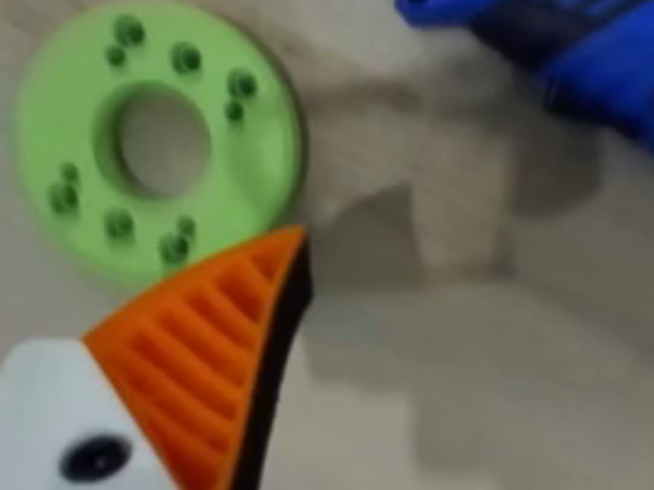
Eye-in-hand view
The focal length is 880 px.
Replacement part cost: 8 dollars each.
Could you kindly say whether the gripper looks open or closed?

The gripper looks open, with a wide gap between the orange part and the blue part.

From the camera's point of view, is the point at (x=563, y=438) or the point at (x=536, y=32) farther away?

the point at (x=563, y=438)

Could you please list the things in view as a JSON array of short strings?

["green ring-shaped disc with holes", "orange ribbed fingertip on a white part", "blue object with dark parts", "pale surface"]

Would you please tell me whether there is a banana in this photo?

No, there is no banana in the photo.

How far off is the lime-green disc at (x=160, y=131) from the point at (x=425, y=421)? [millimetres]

131 mm

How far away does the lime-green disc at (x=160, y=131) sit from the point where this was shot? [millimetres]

300 mm

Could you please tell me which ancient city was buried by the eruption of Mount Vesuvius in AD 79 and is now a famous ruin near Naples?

Pompeii was buried by the eruption of Mount Vesuvius in AD 79.

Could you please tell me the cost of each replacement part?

8 dollars

